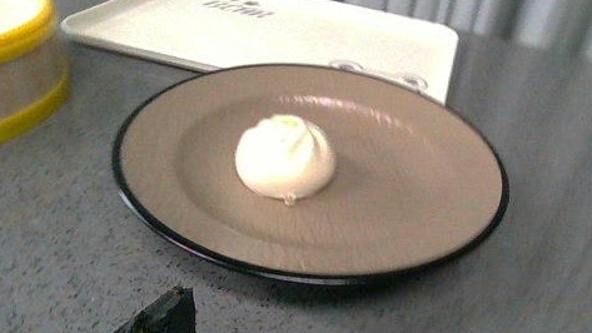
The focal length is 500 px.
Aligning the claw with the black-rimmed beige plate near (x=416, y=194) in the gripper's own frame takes 3.2 cm to the right and 8.3 cm down.
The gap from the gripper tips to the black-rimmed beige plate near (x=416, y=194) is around 20.5 cm.
